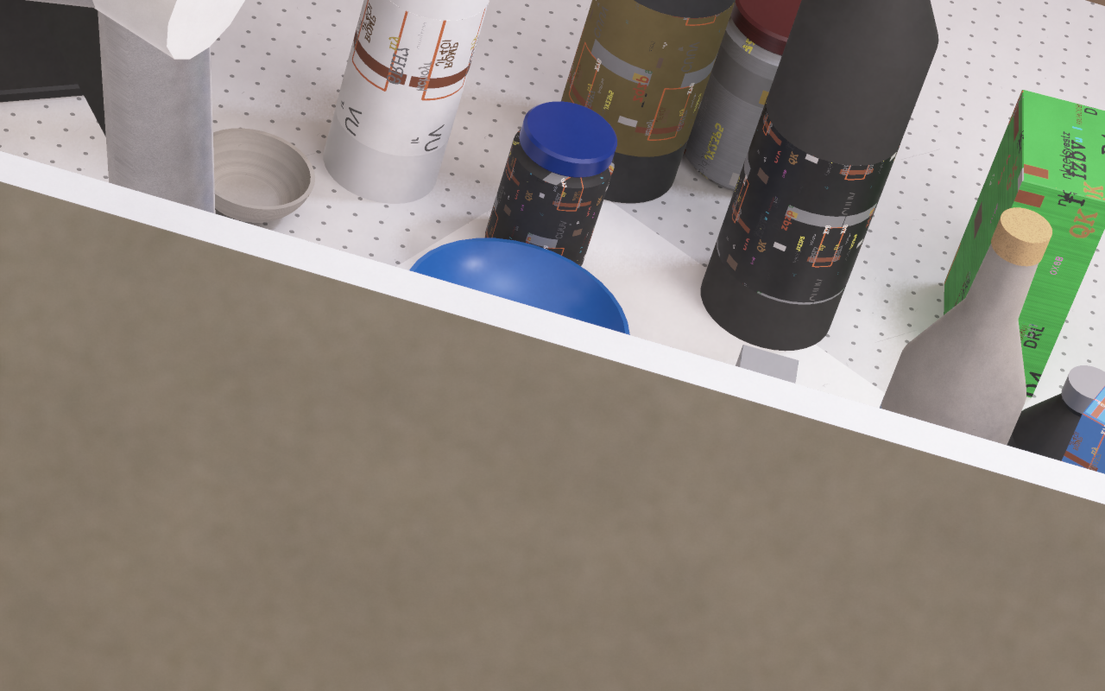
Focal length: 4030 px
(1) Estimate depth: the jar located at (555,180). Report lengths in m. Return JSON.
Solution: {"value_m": 2.52}
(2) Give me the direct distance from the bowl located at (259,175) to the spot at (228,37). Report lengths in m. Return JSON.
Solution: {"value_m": 0.15}
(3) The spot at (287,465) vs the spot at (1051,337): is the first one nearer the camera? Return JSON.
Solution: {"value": true}
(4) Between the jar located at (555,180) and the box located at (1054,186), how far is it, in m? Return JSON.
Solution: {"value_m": 0.31}
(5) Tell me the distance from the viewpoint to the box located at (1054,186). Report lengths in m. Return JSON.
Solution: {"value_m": 2.50}
